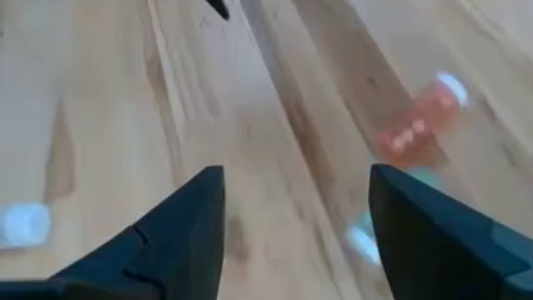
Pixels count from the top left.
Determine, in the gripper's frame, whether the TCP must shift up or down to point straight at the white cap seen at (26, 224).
down
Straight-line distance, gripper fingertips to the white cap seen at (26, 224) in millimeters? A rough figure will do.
309
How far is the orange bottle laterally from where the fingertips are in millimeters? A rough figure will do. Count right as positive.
115
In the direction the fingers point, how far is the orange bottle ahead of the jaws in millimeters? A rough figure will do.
208
